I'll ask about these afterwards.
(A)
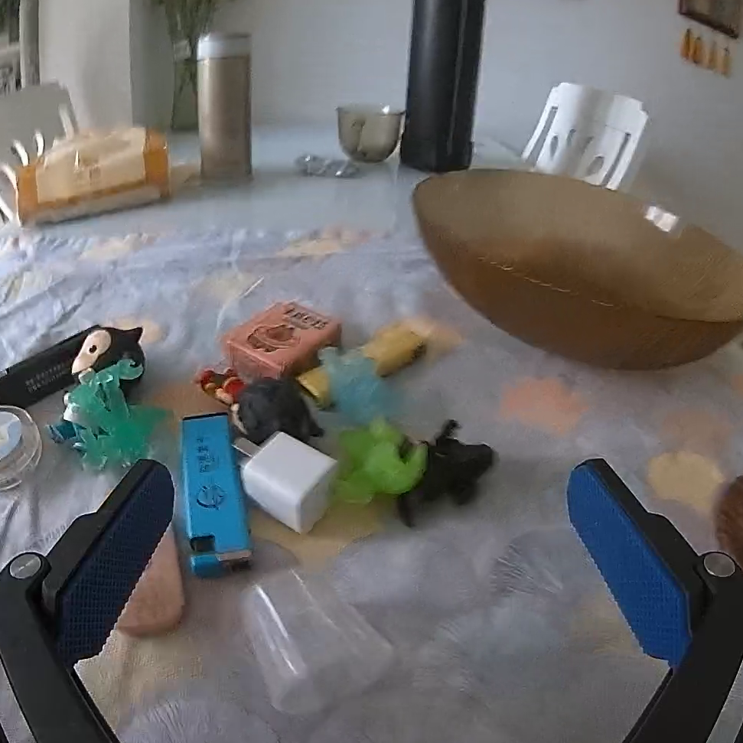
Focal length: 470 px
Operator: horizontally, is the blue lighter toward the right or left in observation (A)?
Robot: left
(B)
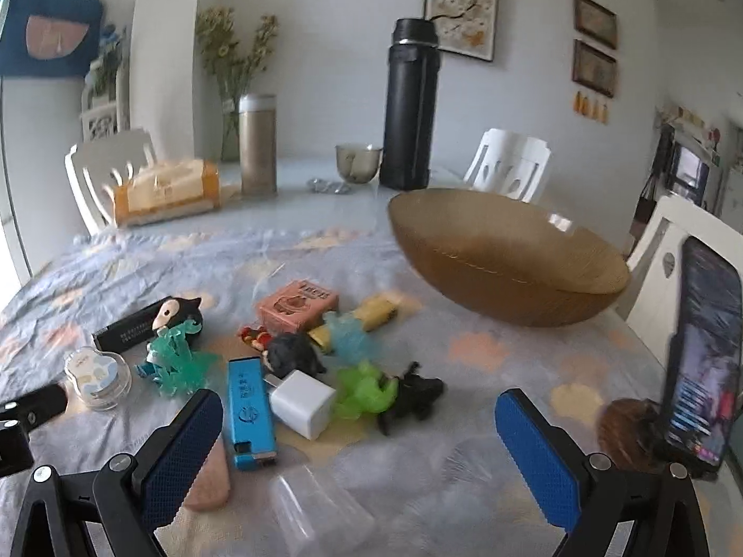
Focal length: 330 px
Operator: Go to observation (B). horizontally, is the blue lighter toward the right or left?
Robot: left
